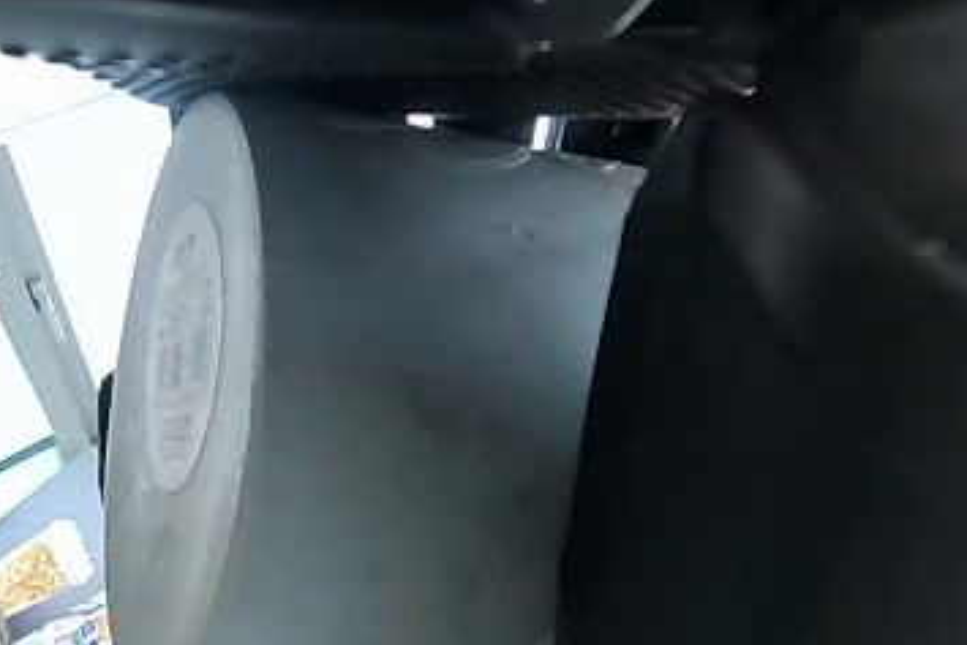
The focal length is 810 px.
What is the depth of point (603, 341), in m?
0.065
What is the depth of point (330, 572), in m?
0.065
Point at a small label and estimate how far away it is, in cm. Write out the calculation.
Pixel: (189, 276)
Edge pixels: (176, 489), (193, 206)
Size in the image = √((193 − 176)² + (489 − 206)²) = 284 px
Real size ≈ 2.7 cm
Depth = focal length × real size ÷ size in the image = 810 × 2.7 ÷ 284 = 7.7 cm
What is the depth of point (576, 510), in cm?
6.9
